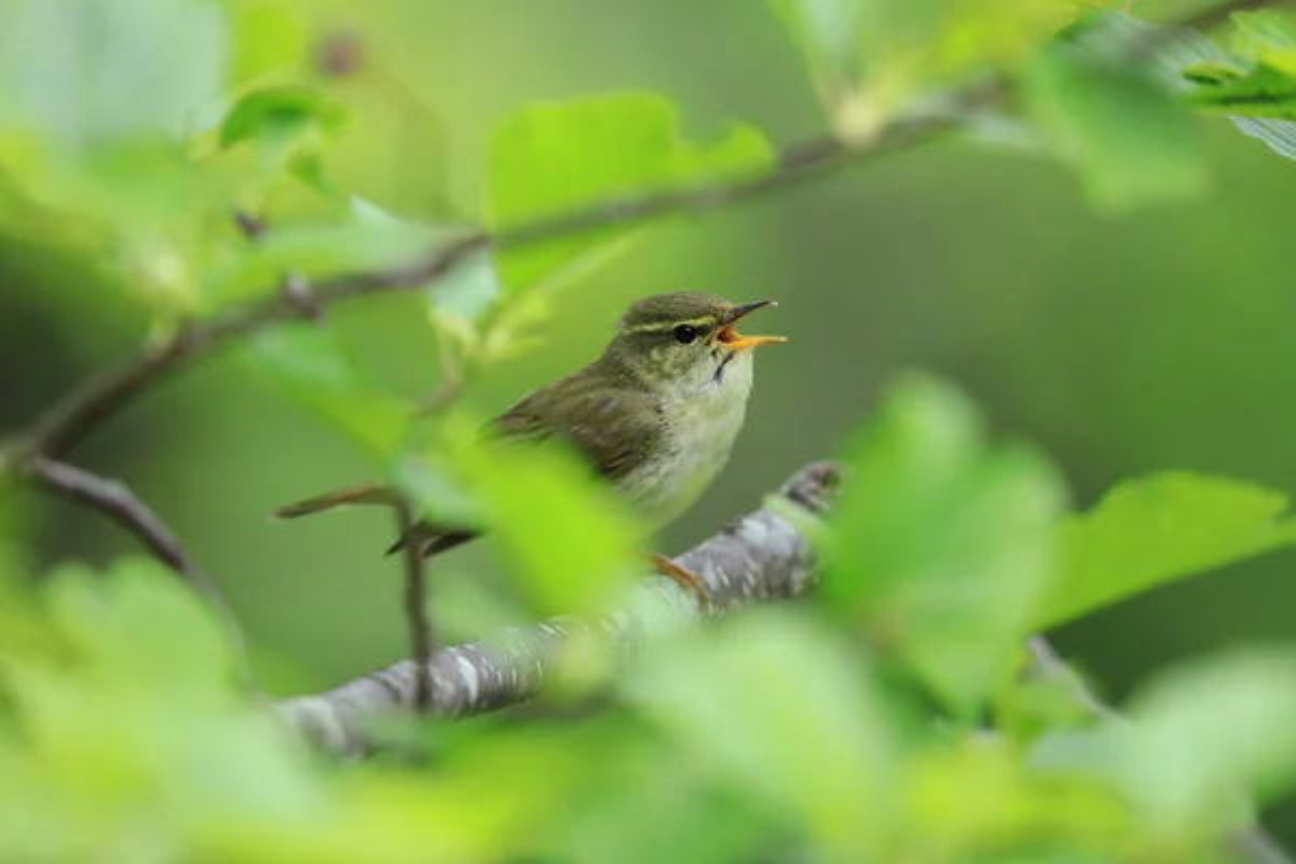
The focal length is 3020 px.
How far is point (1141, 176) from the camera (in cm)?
57.0
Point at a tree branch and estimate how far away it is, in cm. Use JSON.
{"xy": [443, 260], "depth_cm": 57.3}
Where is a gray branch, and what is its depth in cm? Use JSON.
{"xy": [534, 649], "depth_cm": 69.8}
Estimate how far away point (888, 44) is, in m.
0.61
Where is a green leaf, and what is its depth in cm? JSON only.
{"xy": [940, 541], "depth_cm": 54.0}
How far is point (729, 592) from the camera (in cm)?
99.8
